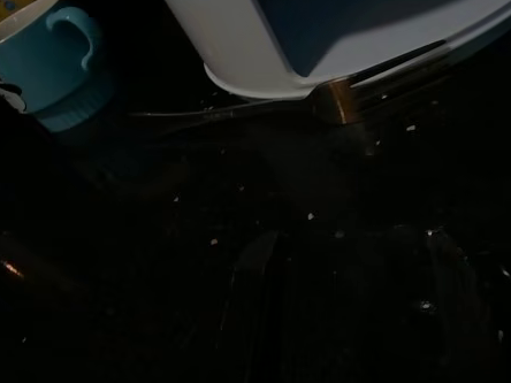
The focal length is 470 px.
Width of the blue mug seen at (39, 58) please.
About 10.4 cm
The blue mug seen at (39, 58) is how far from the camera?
About 32.7 cm
